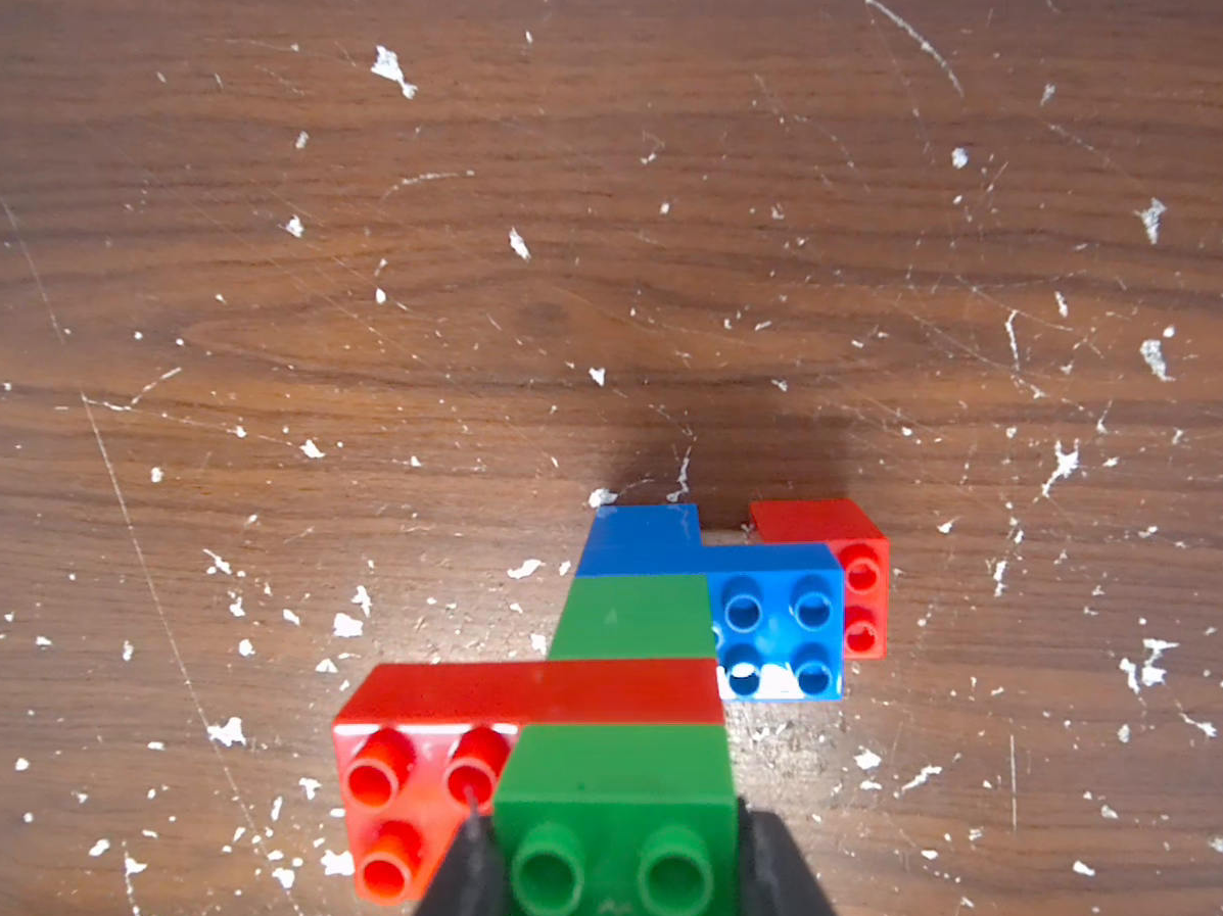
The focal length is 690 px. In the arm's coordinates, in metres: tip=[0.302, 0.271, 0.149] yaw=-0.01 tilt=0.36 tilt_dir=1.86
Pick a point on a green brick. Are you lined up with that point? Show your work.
Green brick: pixel (625, 615)
Where the gripper would land: (605, 862)
Offset right in the image ≈ 0.000 m
Offset up in the image ≈ 0.018 m
Image right, in the arm's axes = (cos(yaw), sin(yaw)) = (cos(-0.01), sin(-0.01)) = (1.000, -0.010)
Image up, in the arm's axes = (-sin(yaw), cos(yaw)) = (0.010, 1.000)
Move = offset right · image right + offset up · image up = 0.000 · (1.000, -0.010) + 0.018 · (0.010, 1.000) = (0.000, 0.018) m
New position = tip + move = (0.302, 0.271) + (0.000, 0.018) = (0.302, 0.289) m
Length of the move = √(0.000² + 0.018²) = 0.018 m
Lined up (within 0.02 m)? 0.018 < 0.02, so yes
